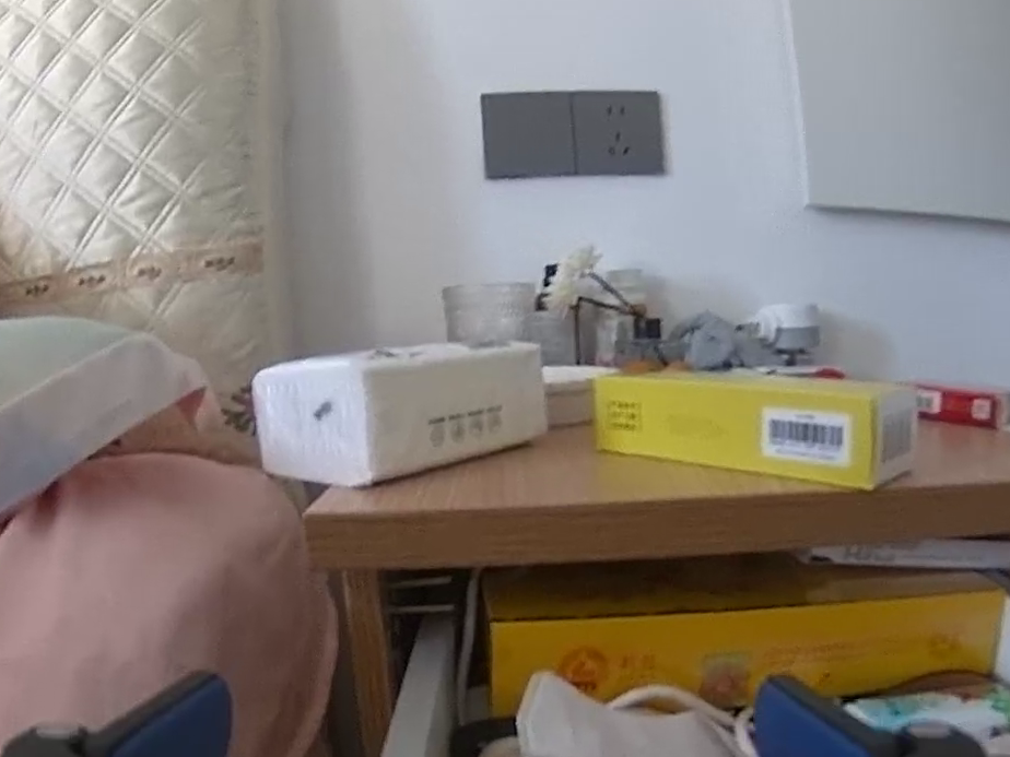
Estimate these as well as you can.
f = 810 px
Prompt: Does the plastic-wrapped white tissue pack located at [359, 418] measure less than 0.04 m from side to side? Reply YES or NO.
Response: NO

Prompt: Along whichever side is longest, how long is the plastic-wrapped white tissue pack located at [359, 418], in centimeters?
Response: 15.7 cm

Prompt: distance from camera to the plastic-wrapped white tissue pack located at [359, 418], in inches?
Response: 14.1 in

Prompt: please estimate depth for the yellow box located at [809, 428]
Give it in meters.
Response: 0.330 m

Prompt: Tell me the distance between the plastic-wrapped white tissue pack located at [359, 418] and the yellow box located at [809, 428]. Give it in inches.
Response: 7.8 in

